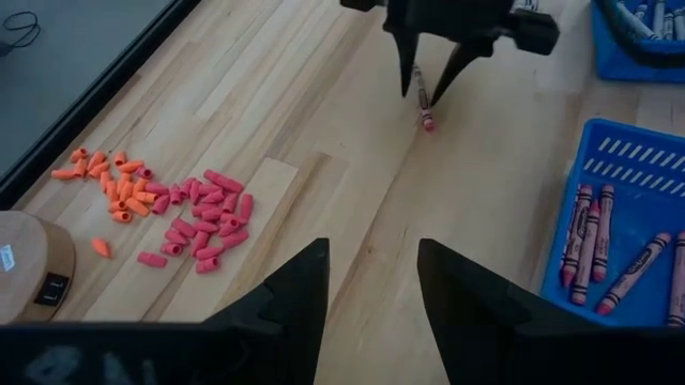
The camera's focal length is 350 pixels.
The arm brings its fingertips to the magenta crayon located at (600, 261) by translating the gripper 187 millimeters to the right, 82 millimeters down and 135 millimeters forward.
